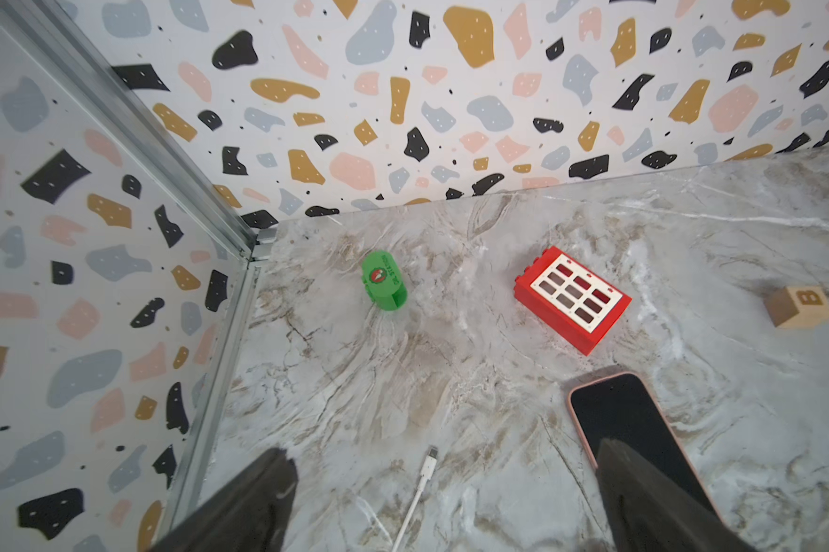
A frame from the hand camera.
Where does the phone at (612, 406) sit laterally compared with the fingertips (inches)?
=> Looks like 6.0 in to the right.
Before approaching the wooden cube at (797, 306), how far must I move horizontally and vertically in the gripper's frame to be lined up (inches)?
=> Shift 13.0 in to the right and 2.6 in down.
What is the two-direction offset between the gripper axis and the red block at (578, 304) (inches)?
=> To line the gripper up with the red block at (578, 304) in its own frame, it should move 5.2 in to the right and 2.9 in down.
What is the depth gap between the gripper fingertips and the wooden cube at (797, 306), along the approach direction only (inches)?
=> That'd be 7.6 in.
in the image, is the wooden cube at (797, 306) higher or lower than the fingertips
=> The wooden cube at (797, 306) is higher in the image.
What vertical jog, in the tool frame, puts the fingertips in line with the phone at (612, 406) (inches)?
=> The up/down move of the end effector in its own frame that lines it up with the phone at (612, 406) is 5.3 in down.
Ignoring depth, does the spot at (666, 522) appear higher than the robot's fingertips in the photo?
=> No.
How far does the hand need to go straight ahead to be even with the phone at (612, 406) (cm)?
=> Roughly 14.5 cm.
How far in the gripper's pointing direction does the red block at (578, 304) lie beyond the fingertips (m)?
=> 0.211 m or so.
